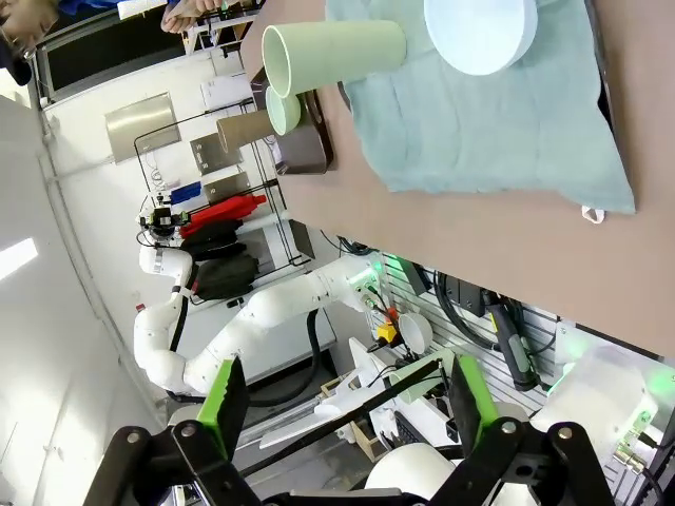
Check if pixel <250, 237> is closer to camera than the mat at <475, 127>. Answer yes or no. no
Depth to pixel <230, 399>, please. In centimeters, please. 12.0
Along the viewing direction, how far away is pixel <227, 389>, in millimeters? 119
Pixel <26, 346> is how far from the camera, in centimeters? 188.6
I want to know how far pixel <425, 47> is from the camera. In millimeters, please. 387
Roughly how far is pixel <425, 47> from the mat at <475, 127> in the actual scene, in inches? 4.5
